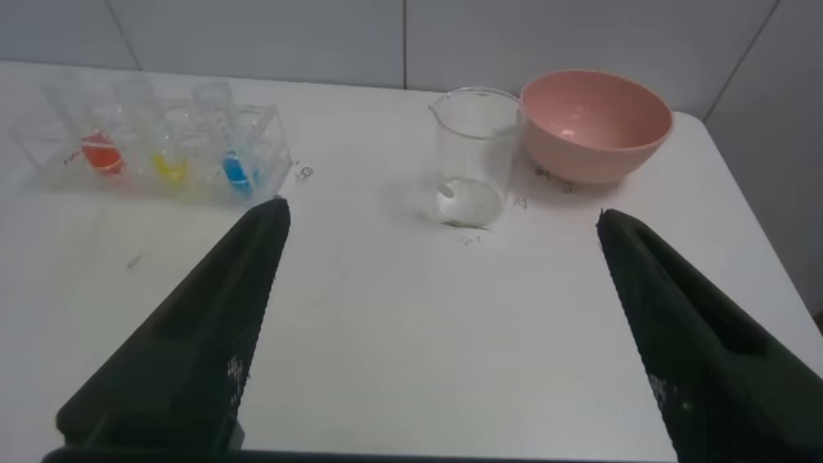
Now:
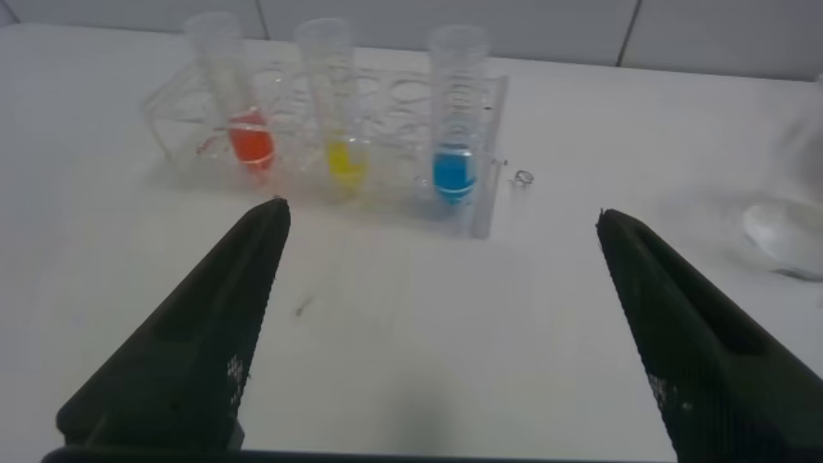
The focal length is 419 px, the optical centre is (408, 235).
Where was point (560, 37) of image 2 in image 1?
[358, 68]
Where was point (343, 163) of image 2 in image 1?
[163, 167]
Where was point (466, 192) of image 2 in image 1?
[246, 183]
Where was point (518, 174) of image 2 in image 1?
[304, 169]
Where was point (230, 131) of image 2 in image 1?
[83, 148]
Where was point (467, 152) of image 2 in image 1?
[238, 157]
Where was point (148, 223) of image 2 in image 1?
[22, 215]
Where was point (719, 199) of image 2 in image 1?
[431, 181]
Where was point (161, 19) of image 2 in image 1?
[40, 50]
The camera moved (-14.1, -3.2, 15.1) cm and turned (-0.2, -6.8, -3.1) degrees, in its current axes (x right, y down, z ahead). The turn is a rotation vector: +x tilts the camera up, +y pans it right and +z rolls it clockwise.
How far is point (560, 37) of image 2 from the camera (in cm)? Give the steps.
Same point in image 1: (358, 68)
Lens distortion: small
Without the rotation = (358, 68) rotated by (0.2, 6.8, 3.1) degrees = (417, 66)
Disparity in x = 417 - 560 = -143 px
Pixels from centre = 417 - 408 = 9 px
Depth = (focal length · move right - pixels from centre · move ahead) / disparity = (419 · (-14.1) - 9 · 15.1) / (-143) = (-5907.9 - 135.9) / (-143) = -6043.8 / (-143) = 42.3 cm
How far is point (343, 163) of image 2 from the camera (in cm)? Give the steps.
Same point in image 1: (163, 167)
Lens distortion: small
Without the rotation = (163, 167) rotated by (0.2, 6.8, 3.1) degrees = (229, 158)
Disparity in x = 229 - 343 = -114 px
Pixels from centre = 229 - 408 = -179 px
Depth = (focal length · move right - pixels from centre · move ahead) / disparity = (419 · (-14.1) - (-179) · 15.1) / (-114) = (-5907.9 - (-2702.9)) / (-114) = -3205 / (-114) = 28.1 cm
